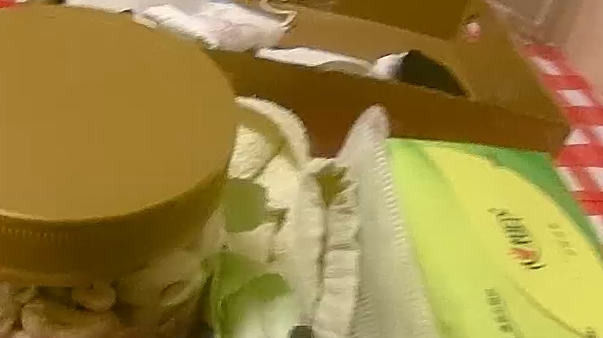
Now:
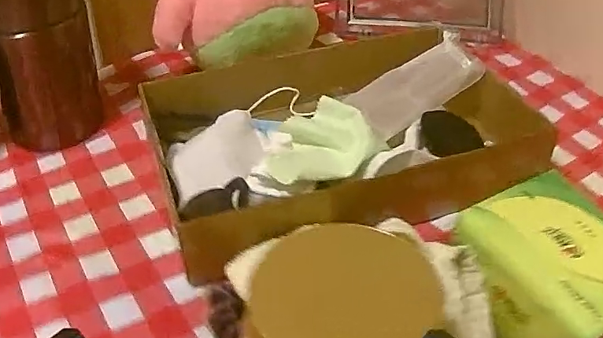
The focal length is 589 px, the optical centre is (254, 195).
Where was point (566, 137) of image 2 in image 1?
[580, 165]
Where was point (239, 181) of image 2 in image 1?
[127, 13]
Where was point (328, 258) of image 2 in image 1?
[79, 44]
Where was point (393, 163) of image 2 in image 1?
[336, 72]
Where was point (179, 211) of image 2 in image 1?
hidden
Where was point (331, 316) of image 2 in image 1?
[0, 107]
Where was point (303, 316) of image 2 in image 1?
out of view
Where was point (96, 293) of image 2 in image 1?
out of view
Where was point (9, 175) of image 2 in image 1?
out of view
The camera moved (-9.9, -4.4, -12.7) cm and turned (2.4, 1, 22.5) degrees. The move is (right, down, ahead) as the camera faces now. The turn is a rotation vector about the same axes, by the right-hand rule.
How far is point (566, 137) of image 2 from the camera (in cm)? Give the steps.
Match in image 1: (580, 165)
Lens distortion: too large to triangulate
Depth ≈ 55.9 cm
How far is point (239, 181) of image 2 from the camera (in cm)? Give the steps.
Match in image 1: (127, 13)
Lens distortion: too large to triangulate
Depth ≈ 45.3 cm
